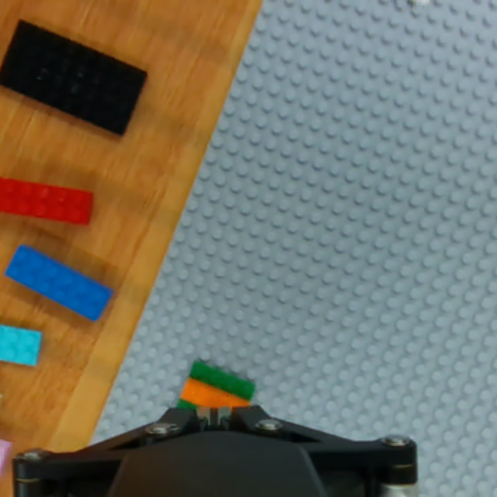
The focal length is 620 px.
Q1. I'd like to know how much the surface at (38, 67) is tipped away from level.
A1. approx. 2 degrees

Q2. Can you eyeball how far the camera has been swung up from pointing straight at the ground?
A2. approx. 2 degrees

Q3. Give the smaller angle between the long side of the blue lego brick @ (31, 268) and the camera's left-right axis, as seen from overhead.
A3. approx. 27 degrees

